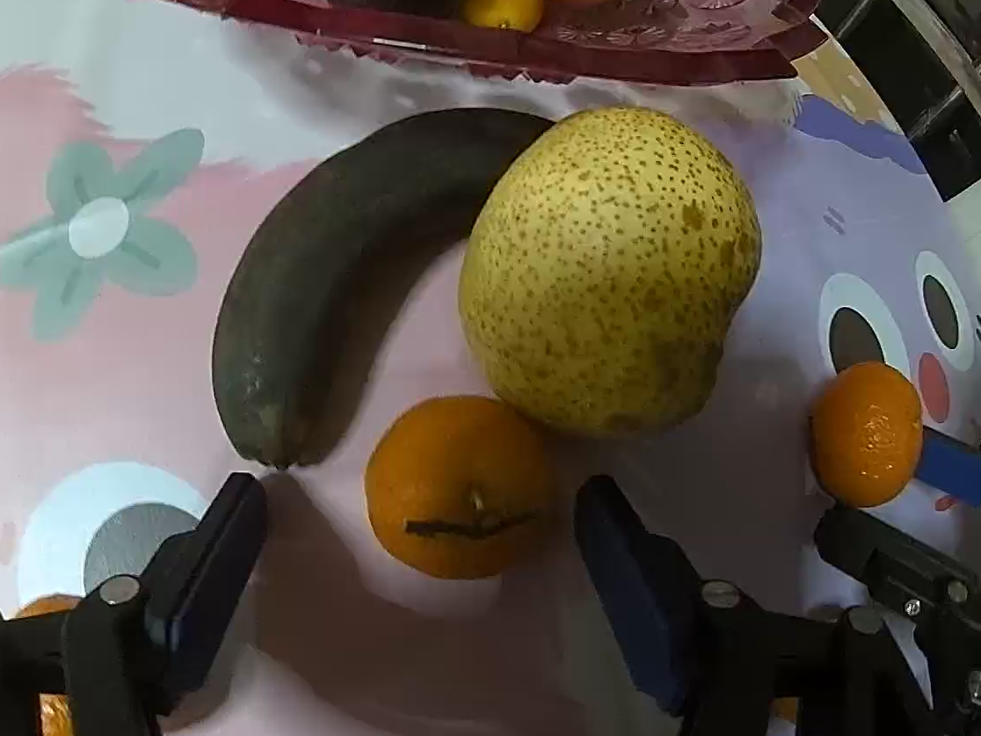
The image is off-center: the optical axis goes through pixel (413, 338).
Operator: Tell me the x, y and z of the dark banana as seen from the camera, in centimetres, with x right, y forward, z up.
Robot: [-1.8, 11.7, 1.3]
Operator: Taking the camera as the origin, where is the speckled pear? Express it as x, y, z in centimetres along x right, y forward, z up.
Robot: [3.2, 8.4, 1.3]
